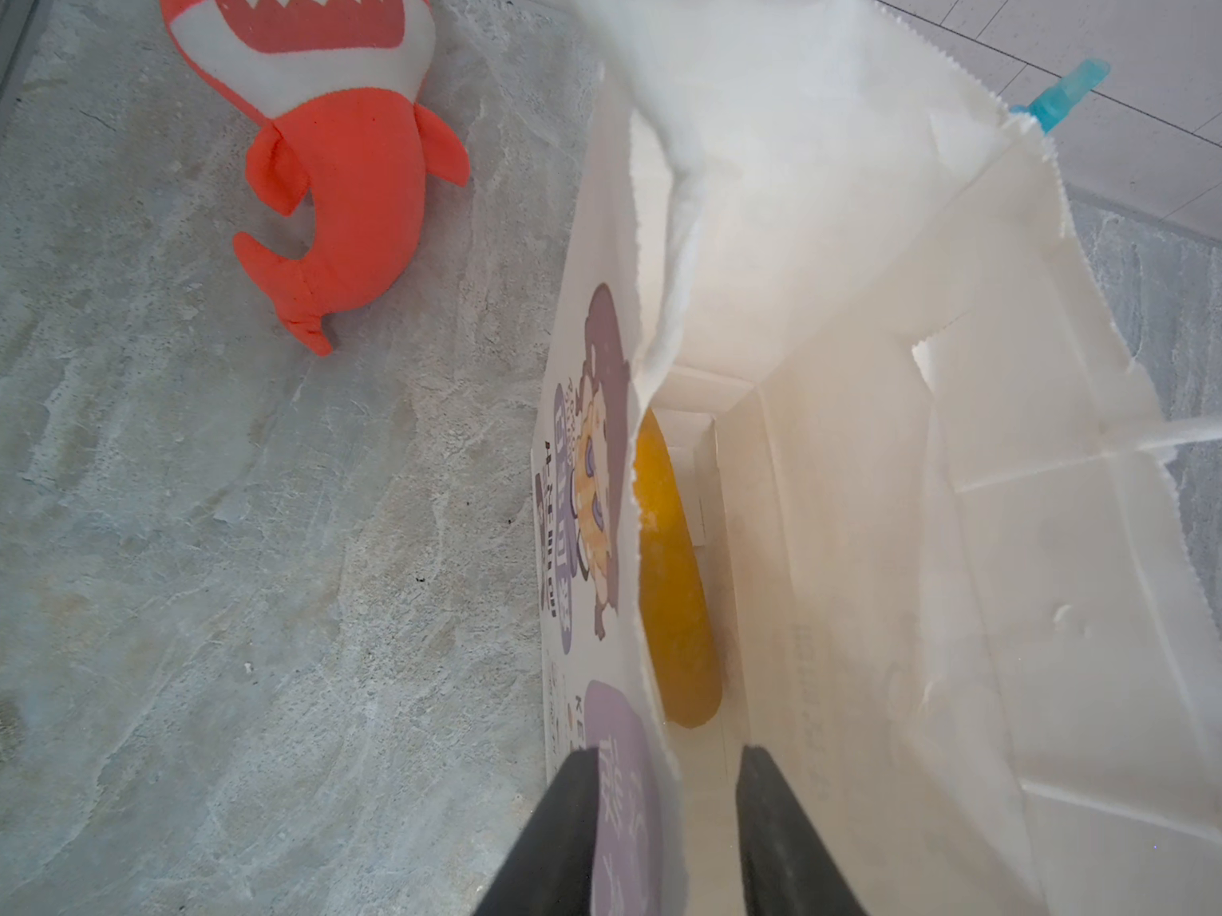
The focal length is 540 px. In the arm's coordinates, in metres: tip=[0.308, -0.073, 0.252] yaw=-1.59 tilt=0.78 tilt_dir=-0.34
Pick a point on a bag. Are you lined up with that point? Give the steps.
Bag: at (831, 289)
Where the gripper would land, going straight down: (666, 775)
Offset right in the image ≈ 0.077 m
Offset up in the image ≈ 0.134 m
Image right, in the arm's axes = (cos(yaw), sin(yaw)) = (cos(-1.59), sin(-1.59)) = (-0.019, -1.000)
Image up, in the arm's axes = (-sin(yaw), cos(yaw)) = (1.000, -0.019)
Move = offset right × image right + offset up × image up = 0.077 × (-0.019, -1.000) + 0.134 × (1.000, -0.019) = (0.133, -0.080) m
New position = tip + move = (0.308, -0.073) + (0.133, -0.080) = (0.441, -0.153) m
Length of the move = √(0.133² + (-0.080)²) = 0.155 m
Lined up (within 0.02 m)? 0.155 ≥ 0.02, so no
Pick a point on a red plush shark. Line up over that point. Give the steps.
Red plush shark: at (309, 36)
Where the gripper would land, going straight down: (666, 775)
Offset right in the image ≈ -0.138 m
Offset up in the image ≈ 0.287 m
Image right, in the arm's axes = (cos(yaw), sin(yaw)) = (cos(-1.59), sin(-1.59)) = (-0.019, -1.000)
Image up, in the arm's axes = (-sin(yaw), cos(yaw)) = (1.000, -0.019)
Move = offset right × image right + offset up × image up = -0.138 × (-0.019, -1.000) + 0.287 × (1.000, -0.019) = (0.290, 0.133) m
New position = tip + move = (0.308, -0.073) + (0.290, 0.133) = (0.598, 0.060) m
Length of the move = √(0.290² + 0.133²) = 0.319 m
Lined up to begin with (within 0.02 m)? 0.319 ≥ 0.02, so no
